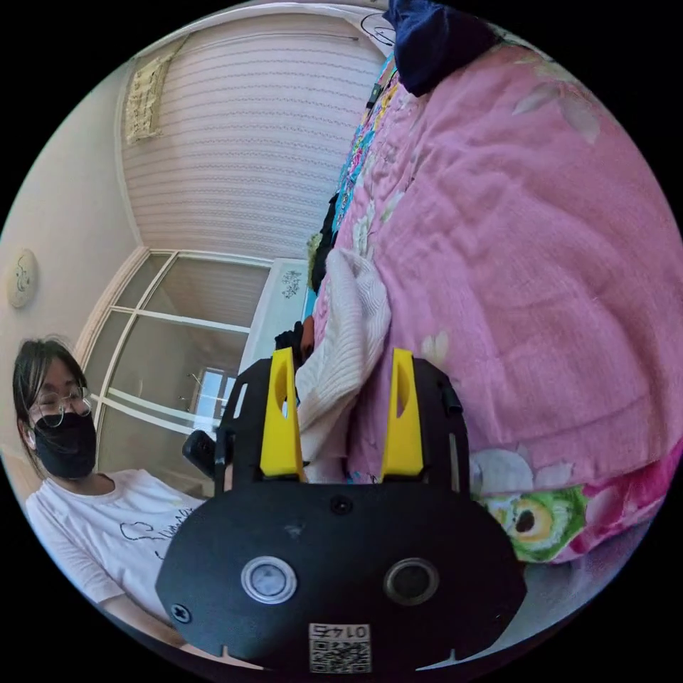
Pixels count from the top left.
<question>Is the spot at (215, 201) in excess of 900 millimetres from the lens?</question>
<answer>Yes</answer>
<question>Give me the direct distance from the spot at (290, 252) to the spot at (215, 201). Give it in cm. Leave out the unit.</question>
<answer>102.3</answer>
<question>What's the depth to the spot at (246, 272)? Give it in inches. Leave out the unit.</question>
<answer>82.9</answer>
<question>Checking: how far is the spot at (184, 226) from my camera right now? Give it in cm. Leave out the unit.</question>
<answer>163.5</answer>
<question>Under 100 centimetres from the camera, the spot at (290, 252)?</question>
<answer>No</answer>
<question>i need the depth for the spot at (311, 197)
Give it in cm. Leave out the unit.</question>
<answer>155.8</answer>
